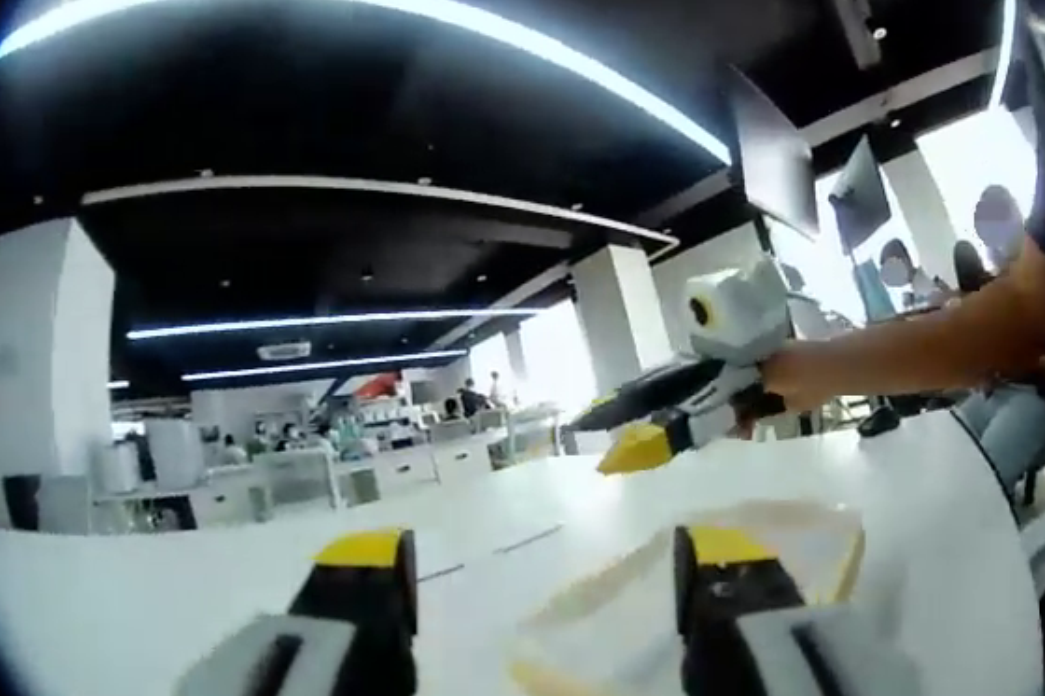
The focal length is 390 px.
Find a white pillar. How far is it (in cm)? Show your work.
Location: (620, 314)
Opposite edges: (583, 325), (659, 305)
Span in pixels = √((659 - 583)² + (325 - 305)²) = 79 px
Actual span ≈ 103.8 cm
Depth = focal length × actual span / span in pixels = 390 × 103.8 / 79 = 512.4 cm
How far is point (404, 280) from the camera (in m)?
4.57
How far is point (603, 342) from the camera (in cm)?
496.9
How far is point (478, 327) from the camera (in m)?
6.18
